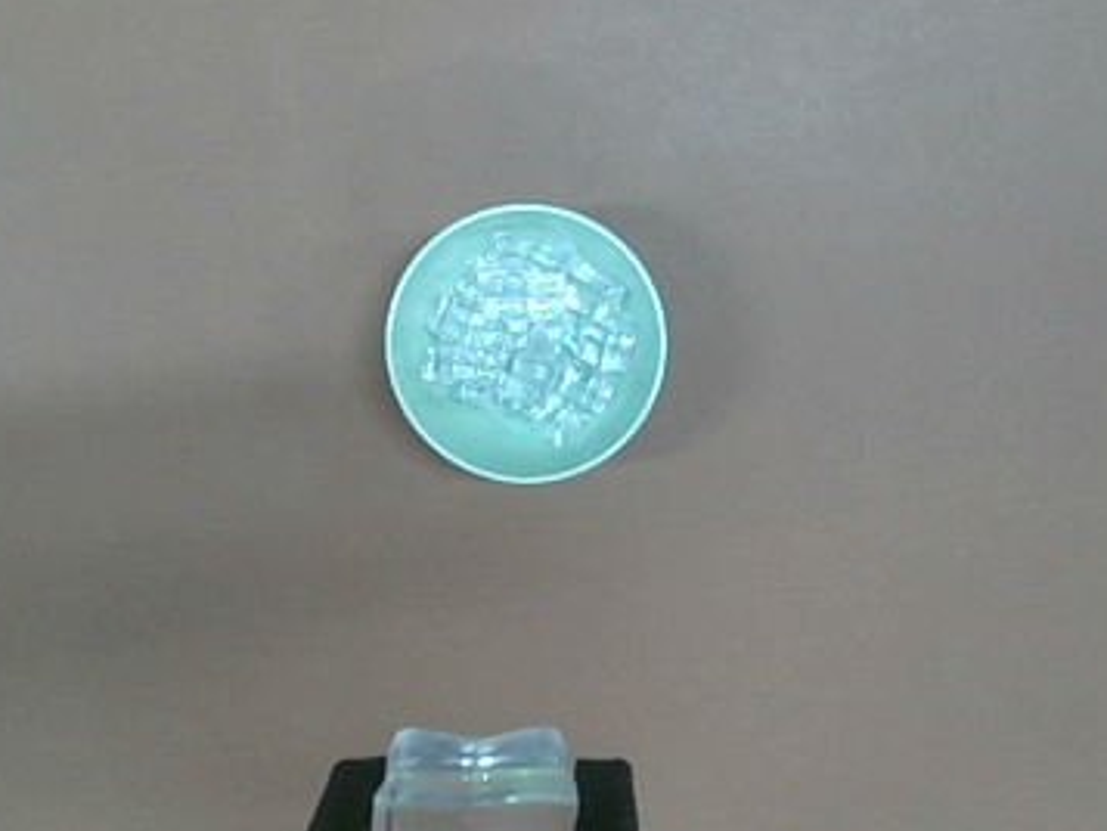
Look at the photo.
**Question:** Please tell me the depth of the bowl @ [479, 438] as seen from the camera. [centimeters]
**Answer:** 59.9 centimeters

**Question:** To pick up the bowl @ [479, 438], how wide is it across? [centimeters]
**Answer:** 13.5 centimeters

